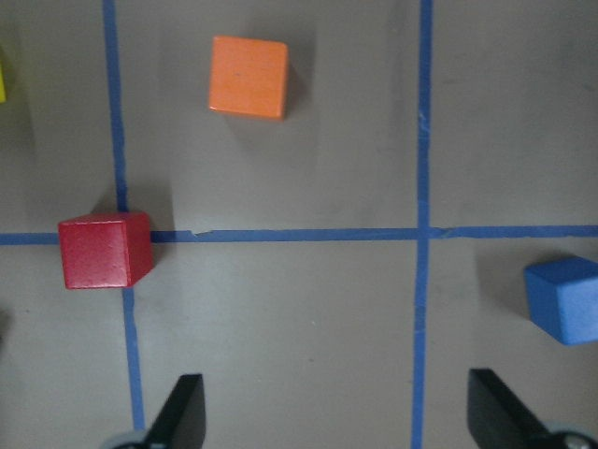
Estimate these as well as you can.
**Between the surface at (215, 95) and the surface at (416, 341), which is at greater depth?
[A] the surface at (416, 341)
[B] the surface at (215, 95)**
[A]

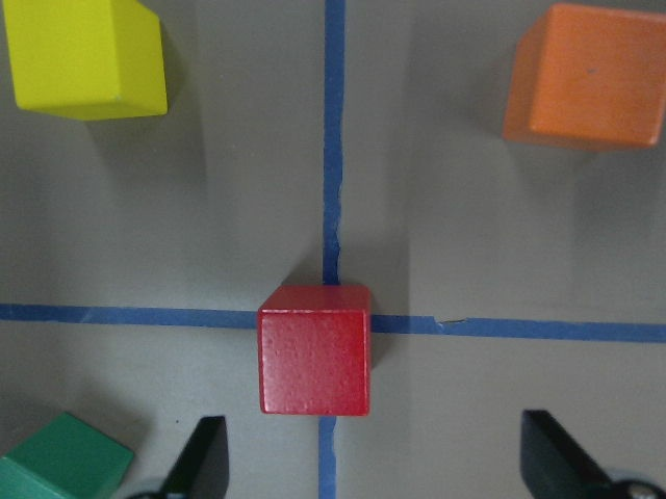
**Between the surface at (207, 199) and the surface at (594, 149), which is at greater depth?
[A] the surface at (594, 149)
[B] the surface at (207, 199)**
[B]

